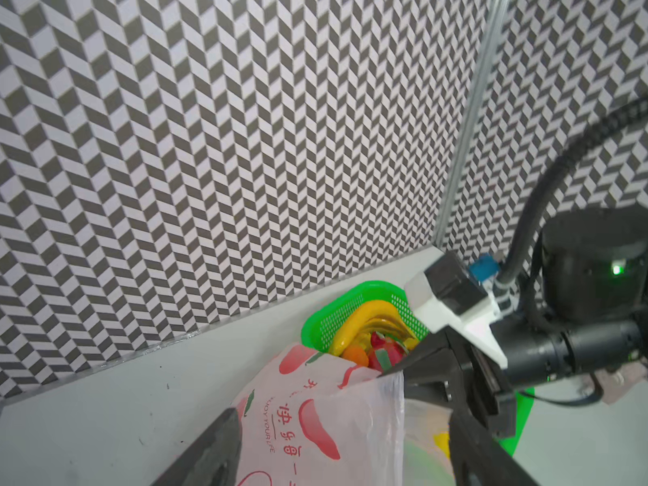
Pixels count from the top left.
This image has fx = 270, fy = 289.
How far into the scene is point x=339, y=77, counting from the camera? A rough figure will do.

roughly 596 millimeters

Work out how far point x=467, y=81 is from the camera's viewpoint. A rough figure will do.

roughly 779 millimeters

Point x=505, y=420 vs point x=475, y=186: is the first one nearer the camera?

yes

